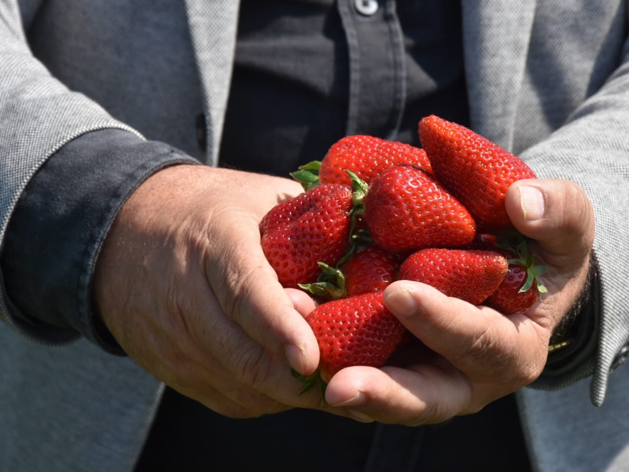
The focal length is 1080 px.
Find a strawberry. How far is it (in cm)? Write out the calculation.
Pixel: (360, 160)
Edge pixels: (292, 173), (422, 150)
Apparent size = sqrt((422 - 292)^2 + (173 - 150)^2) = 132 px
Actual size ≈ 5.5 cm
Depth = focal length * actual size / apparent size = 1080 * 5.5 / 132 = 45.0 cm
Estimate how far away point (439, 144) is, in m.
0.431
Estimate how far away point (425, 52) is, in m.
0.552
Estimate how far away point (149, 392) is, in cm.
53.4
